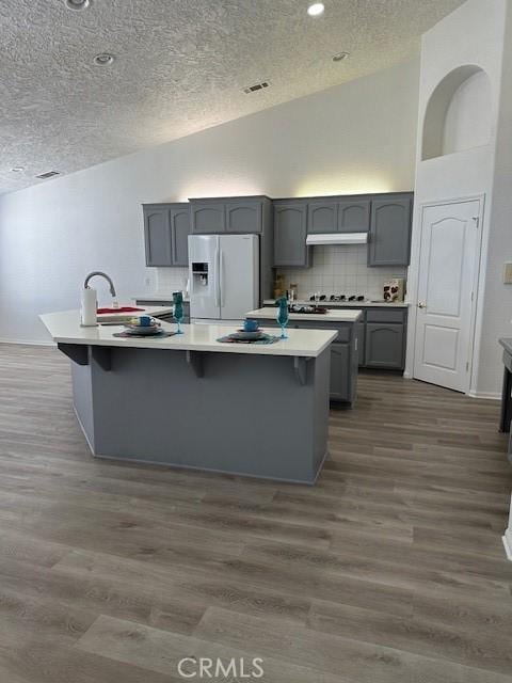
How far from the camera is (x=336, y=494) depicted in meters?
2.80

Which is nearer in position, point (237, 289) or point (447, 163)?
point (447, 163)

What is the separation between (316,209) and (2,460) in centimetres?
451

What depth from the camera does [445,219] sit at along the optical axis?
5.09 metres

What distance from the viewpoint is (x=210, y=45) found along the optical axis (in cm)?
413

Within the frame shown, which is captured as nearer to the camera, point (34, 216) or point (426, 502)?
point (426, 502)

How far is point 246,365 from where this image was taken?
294 cm

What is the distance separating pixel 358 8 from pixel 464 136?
6.07 ft

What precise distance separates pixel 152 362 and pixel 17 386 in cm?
295

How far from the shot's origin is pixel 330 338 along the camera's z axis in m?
3.02

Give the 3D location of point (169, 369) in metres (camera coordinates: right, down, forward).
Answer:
(-0.57, 0.19, 3.12)

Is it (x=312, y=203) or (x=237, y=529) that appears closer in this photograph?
(x=237, y=529)

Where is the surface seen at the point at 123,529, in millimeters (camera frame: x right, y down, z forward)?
(-683, 968, 2434)

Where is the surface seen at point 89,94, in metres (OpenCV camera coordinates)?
(-1.59, -2.35, 4.51)

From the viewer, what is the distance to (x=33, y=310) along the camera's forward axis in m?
8.14

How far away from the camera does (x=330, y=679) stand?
155 centimetres

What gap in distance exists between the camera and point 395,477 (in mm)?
3027

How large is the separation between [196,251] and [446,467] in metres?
4.15

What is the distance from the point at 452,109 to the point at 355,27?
4.99 feet

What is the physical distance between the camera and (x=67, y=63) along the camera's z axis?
3816 mm

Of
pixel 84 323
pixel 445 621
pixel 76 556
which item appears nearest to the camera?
pixel 445 621

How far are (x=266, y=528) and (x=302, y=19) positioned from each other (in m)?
4.13

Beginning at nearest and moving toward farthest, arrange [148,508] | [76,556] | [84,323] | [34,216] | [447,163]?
[76,556], [148,508], [84,323], [447,163], [34,216]
